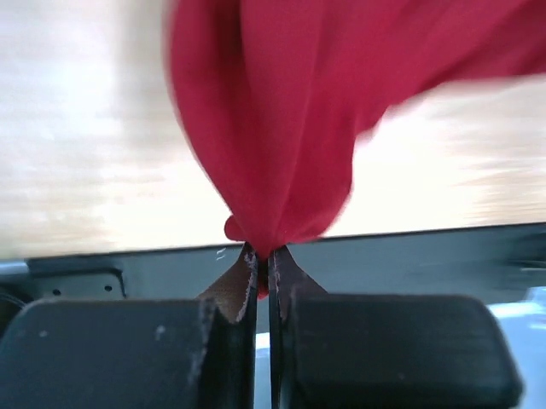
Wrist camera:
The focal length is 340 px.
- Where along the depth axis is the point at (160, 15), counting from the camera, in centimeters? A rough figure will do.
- 23 centimeters
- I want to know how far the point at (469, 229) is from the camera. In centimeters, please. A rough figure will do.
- 36 centimeters
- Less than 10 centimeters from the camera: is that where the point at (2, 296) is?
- No
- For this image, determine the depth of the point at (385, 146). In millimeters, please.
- 304 millimeters
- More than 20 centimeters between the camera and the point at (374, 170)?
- Yes
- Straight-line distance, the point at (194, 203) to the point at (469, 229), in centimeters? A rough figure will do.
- 29 centimeters
